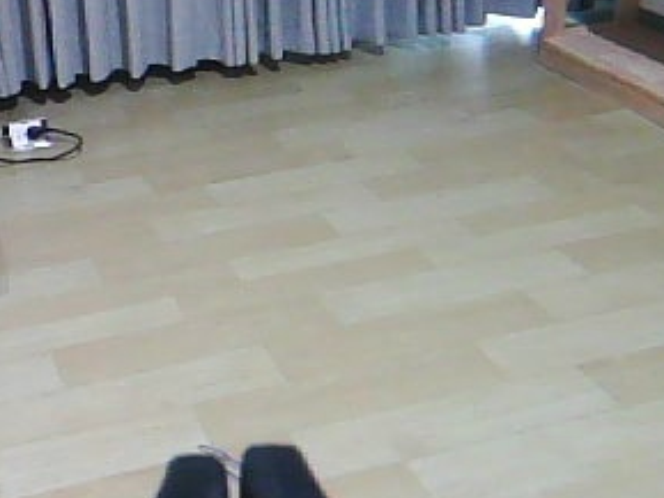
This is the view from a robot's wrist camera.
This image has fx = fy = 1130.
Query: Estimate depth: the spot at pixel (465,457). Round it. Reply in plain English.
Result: 166 cm from the camera.
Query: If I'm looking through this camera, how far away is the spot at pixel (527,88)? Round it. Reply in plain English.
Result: The camera is 304 cm from the spot at pixel (527,88).
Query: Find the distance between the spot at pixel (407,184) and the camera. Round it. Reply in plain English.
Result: Its depth is about 251 cm.
